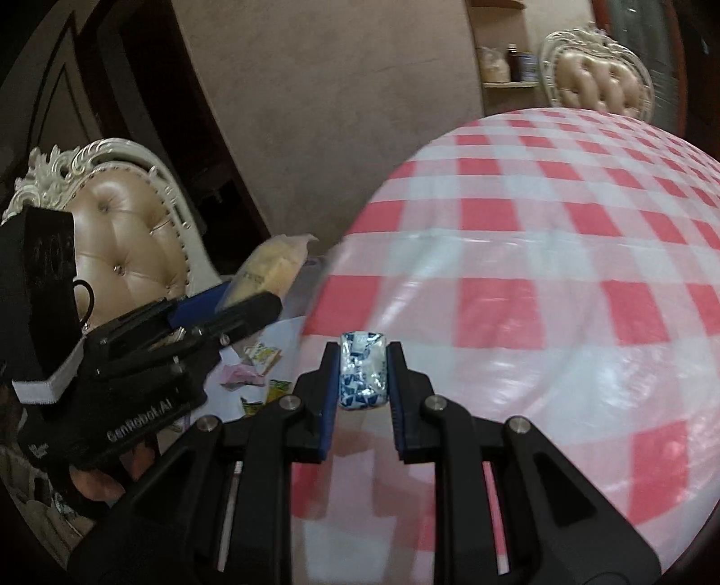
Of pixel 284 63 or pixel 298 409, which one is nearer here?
pixel 298 409

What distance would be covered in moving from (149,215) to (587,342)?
695 millimetres

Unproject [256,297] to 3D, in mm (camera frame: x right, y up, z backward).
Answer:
(-57, -7, -141)

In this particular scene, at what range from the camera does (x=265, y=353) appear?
436 mm

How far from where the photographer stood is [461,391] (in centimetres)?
12.8

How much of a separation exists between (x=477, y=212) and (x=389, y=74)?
740mm

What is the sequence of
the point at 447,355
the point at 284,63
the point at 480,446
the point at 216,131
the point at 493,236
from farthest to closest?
1. the point at 216,131
2. the point at 284,63
3. the point at 493,236
4. the point at 447,355
5. the point at 480,446

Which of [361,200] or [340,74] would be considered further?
[361,200]

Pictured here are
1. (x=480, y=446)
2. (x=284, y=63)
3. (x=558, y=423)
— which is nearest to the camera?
(x=480, y=446)

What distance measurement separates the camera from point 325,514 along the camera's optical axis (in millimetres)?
98

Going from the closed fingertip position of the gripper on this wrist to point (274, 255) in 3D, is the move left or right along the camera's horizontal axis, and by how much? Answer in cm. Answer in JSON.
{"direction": "left", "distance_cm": 5.4}

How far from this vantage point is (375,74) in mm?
683

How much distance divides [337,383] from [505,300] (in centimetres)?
11.8

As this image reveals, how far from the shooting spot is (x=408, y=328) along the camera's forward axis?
16.5 cm

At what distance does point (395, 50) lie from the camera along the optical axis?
0.617 meters

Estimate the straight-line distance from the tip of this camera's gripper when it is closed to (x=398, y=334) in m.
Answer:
0.041

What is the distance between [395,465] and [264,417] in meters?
0.075

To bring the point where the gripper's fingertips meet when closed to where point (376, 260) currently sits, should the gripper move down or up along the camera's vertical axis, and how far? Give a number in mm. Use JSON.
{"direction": "up", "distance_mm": 55}

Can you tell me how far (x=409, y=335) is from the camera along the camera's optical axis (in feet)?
0.530

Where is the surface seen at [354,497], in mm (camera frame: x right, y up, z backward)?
(-4, -100, -101)

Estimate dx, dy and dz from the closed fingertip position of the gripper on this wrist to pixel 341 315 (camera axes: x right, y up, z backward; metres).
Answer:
(-0.016, 0.016, -0.057)

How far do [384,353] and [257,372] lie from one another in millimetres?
362

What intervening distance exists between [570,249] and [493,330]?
0.103 meters

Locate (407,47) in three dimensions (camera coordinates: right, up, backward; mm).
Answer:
(132, 719, -604)

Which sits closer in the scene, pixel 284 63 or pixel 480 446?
pixel 480 446

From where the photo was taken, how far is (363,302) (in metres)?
0.189

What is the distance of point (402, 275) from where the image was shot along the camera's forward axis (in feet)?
0.646
